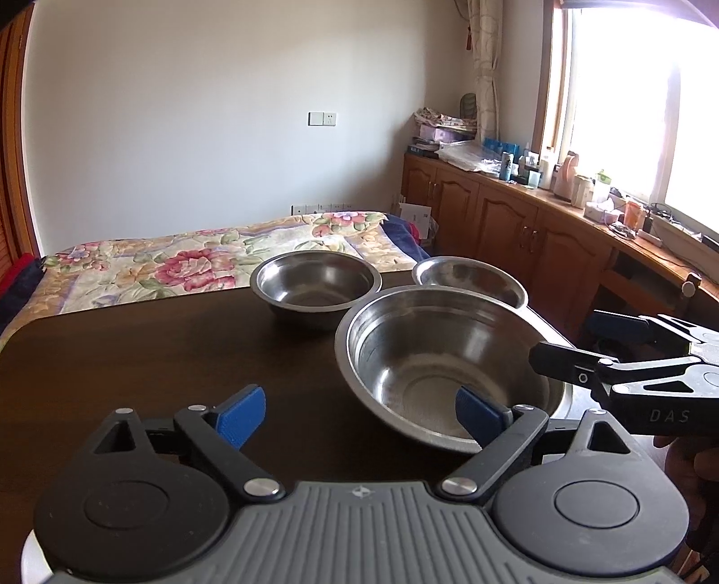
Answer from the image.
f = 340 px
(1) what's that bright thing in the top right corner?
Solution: a window
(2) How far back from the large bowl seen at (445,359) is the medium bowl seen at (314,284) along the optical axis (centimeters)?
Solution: Roughly 8.9 cm.
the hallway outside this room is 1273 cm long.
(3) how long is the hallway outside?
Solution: 1273 cm
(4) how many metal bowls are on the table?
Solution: three
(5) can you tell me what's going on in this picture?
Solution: a gripper is held over a dark table with shiny metal bowls on it, in a bedroom with a flowery bed cover and a wooden cabinet by a bright window.
